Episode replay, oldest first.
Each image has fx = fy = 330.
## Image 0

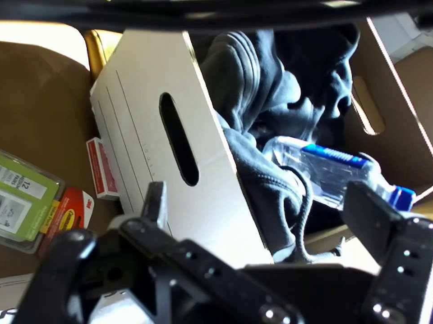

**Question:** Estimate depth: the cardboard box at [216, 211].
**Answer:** 31.2cm

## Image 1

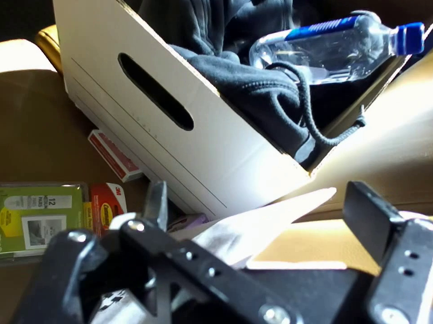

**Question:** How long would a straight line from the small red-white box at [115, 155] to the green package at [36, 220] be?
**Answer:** 14.7cm

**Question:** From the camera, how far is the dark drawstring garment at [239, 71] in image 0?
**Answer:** 35.8cm

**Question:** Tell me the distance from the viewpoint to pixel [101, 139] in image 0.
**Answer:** 49.3cm

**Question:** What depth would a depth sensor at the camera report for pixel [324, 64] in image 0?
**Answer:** 47.8cm

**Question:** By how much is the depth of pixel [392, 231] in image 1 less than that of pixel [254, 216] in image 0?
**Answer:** 15.2cm

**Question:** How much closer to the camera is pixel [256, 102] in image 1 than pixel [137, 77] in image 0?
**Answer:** 12.1cm

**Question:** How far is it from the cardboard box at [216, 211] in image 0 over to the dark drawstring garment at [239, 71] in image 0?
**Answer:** 15.4cm

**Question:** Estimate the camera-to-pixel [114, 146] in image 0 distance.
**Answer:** 46.2cm

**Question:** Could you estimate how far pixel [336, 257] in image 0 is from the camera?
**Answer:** 31.3cm

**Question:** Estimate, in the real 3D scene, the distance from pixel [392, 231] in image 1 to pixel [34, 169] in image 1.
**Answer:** 41.6cm

